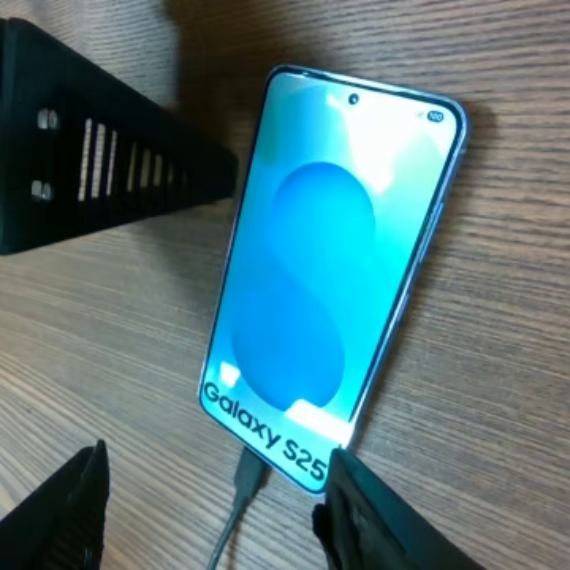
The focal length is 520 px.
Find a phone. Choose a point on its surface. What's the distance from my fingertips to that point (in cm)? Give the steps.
Where the fingertips would meet: at (215, 471), depth ≈ 9.5 cm
Phone: at (360, 140), depth ≈ 15.9 cm
Ahead = object depth - fingertip depth = 15.9 - 9.5 = 6.4 cm
Right of the fingertips ≈ 4.5 cm
Down from the fingertips ≈ -7.9 cm
Total distance = √(ahead² + right² + down²) = √(6.4² + 4.5² + (-7.9)²) = 11.1 cm
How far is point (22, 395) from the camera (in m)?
0.360
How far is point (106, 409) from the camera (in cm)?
29.4
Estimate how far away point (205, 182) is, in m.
0.178
